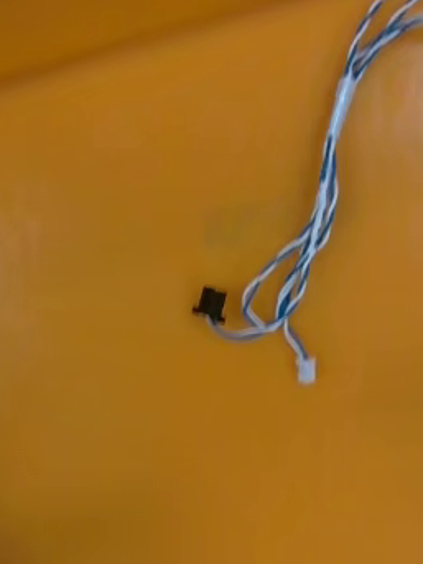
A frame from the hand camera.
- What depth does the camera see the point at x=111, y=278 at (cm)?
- 22.3 cm
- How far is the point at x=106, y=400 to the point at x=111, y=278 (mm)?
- 43 mm
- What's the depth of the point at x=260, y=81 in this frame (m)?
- 0.213 m
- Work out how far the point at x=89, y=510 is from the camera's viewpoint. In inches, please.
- 9.2 in
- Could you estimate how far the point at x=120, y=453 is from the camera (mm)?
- 230 mm
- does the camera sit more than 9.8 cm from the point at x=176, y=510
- yes
